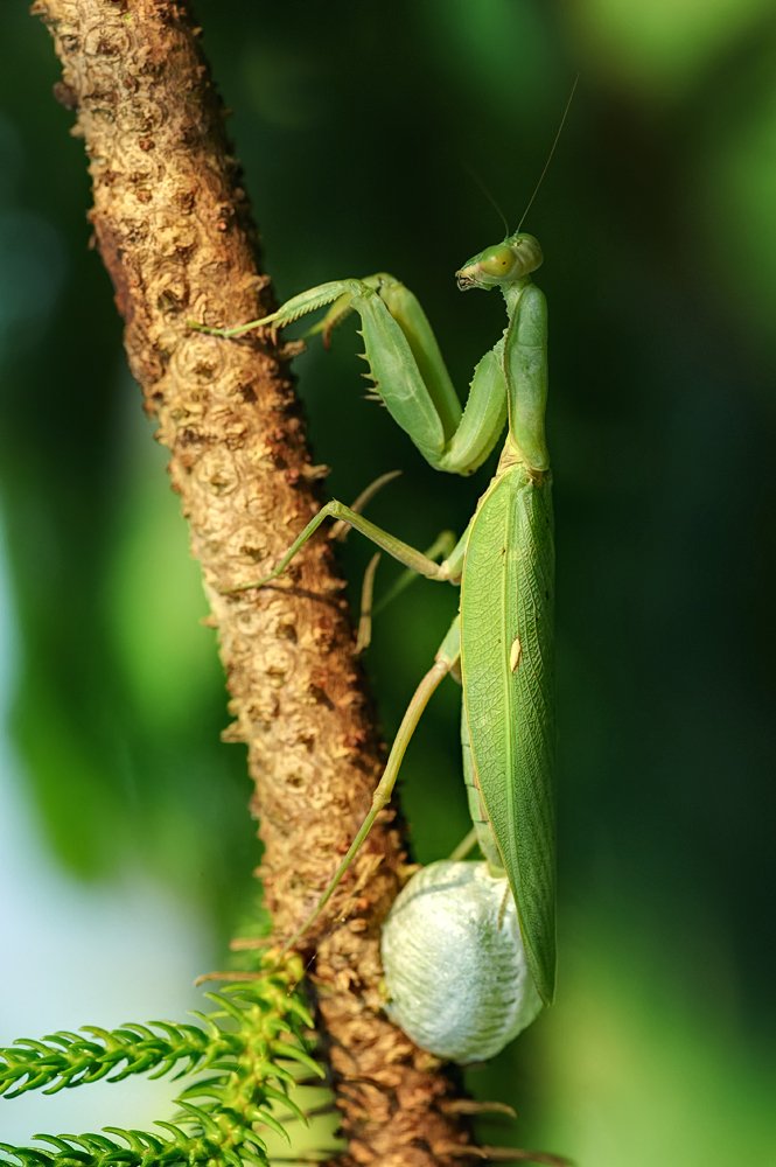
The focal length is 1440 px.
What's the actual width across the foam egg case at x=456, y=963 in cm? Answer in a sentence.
I'd say 1.4 centimeters.
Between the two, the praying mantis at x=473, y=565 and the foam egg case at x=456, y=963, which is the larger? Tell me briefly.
the praying mantis
